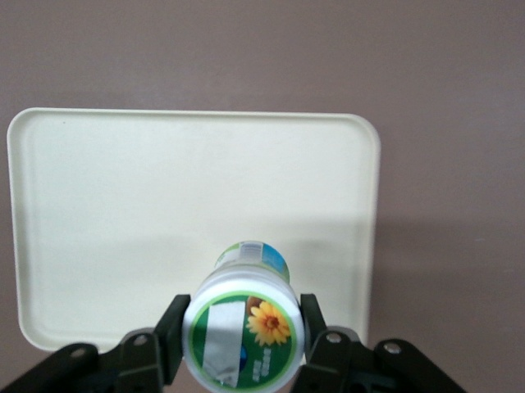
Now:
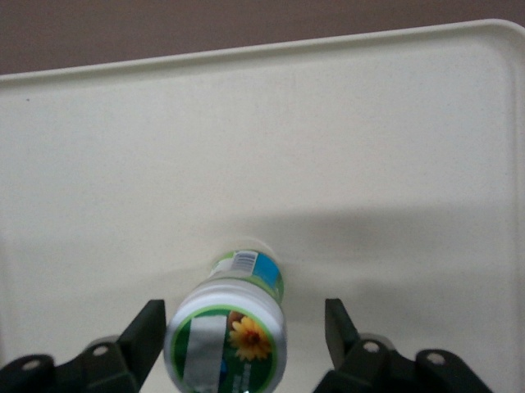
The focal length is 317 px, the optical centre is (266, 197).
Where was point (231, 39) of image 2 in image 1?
[191, 102]
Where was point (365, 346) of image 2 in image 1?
on the gripper
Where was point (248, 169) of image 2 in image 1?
[194, 185]
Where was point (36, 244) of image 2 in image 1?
[53, 216]
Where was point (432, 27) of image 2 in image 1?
[315, 111]
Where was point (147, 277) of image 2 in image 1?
[123, 246]
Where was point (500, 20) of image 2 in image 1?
[354, 114]
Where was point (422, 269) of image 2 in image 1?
[296, 260]
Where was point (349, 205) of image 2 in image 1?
[254, 215]
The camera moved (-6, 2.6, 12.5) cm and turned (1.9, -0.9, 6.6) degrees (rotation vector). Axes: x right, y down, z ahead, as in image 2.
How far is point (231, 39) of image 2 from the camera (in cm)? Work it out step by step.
Match in image 1: (191, 102)
Lens distortion: small
Corrected for the turn = (191, 102) rotated by (-1.9, 0.9, -6.6) degrees = (187, 122)
Parallax in y = 122 - 39 = 83 px
Pixels from centre = 122 - 197 = -75 px
Depth = (focal length · move down - pixels from centre · move ahead) / parallax = (317 · 2.6 - (-75) · 12.5) / 83 = (824.2 - (-937.5)) / 83 = 1761.7 / 83 = 21.2 cm
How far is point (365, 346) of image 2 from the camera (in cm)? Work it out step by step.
Match in image 1: it moves with the camera, so can't triangulate
Depth by eye ≈ 9.8 cm
